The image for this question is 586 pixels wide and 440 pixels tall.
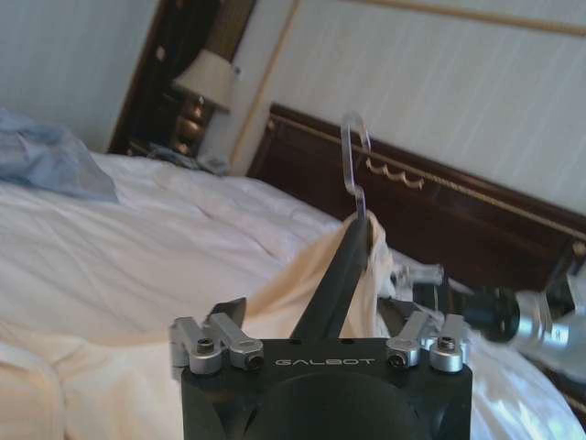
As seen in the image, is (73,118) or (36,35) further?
(73,118)

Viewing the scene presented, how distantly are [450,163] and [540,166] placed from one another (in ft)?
1.320

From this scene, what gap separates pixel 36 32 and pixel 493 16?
3.126 meters

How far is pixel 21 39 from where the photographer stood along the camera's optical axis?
265.4cm

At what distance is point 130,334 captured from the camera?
1.561 feet

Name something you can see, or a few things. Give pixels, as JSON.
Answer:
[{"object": "hanger", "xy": [337, 280]}]

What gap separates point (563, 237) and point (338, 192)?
1.135 meters

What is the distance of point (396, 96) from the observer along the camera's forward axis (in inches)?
82.13

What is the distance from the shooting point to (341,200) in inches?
85.40

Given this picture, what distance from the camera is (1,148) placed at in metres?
0.742

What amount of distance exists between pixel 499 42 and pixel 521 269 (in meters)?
1.156

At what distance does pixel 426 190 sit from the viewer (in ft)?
6.306

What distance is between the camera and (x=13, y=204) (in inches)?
26.68

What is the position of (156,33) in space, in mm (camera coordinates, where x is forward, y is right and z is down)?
(3262, -1268, -1745)

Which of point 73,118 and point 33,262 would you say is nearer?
point 33,262

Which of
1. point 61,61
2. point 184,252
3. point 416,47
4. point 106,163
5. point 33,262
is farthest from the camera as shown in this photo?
point 61,61

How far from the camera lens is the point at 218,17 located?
2833 mm

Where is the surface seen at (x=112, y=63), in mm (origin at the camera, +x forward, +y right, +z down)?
(3191, -1633, -1438)
